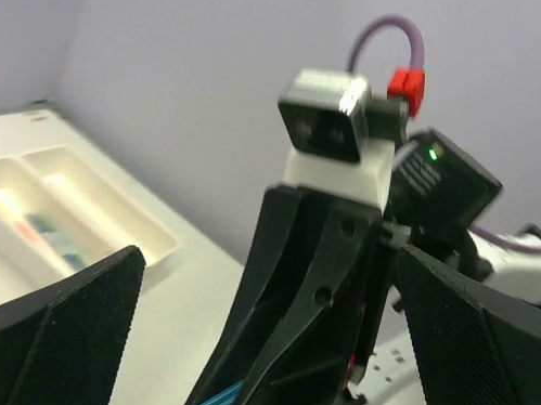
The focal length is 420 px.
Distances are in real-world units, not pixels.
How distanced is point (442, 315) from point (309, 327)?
8.6 cm

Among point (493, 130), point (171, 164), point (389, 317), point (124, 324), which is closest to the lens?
point (124, 324)

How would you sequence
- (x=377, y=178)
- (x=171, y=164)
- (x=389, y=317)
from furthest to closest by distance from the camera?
(x=171, y=164), (x=389, y=317), (x=377, y=178)

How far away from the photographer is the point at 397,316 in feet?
2.604

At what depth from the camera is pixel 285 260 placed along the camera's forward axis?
0.684 feet

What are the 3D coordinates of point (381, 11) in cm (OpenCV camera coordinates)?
(17.0, -29.4, 64.1)

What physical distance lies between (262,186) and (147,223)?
0.225 metres

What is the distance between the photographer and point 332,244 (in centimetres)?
19.4

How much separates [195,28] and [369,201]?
26.29 inches

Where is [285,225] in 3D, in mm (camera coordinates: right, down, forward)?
(8, 11, 209)

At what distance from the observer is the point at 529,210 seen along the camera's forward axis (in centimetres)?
63.9

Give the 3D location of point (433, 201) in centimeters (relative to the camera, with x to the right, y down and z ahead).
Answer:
(10.0, 0.0, 25.4)

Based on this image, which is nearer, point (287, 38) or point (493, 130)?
point (493, 130)

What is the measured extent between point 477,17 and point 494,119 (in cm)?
14.9

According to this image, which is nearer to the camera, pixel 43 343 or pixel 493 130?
pixel 43 343

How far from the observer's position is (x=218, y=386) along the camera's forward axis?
0.183 metres

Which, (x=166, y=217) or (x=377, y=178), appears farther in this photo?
(x=166, y=217)

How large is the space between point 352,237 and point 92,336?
0.383 feet

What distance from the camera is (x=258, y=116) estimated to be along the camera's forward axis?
77.3 cm

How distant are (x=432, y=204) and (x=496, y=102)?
0.454m

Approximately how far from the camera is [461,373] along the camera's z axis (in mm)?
96

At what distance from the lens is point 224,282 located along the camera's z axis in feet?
2.518

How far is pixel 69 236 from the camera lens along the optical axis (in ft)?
2.099
